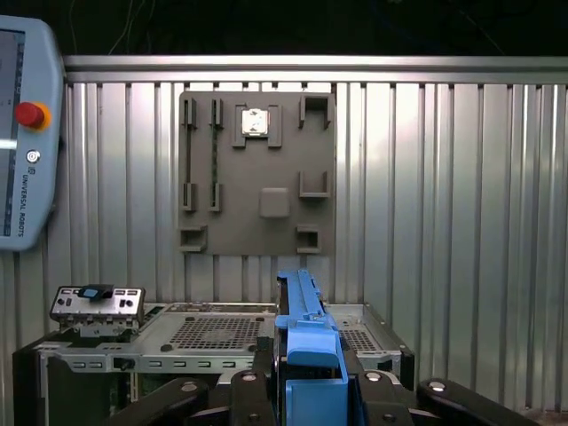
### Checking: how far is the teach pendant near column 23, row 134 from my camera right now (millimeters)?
439 millimeters

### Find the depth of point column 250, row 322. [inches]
15.5 inches

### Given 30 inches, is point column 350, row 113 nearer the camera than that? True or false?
true

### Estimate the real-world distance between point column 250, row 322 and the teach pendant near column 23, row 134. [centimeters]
37.0 centimeters

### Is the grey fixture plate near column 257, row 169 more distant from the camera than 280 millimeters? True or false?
true

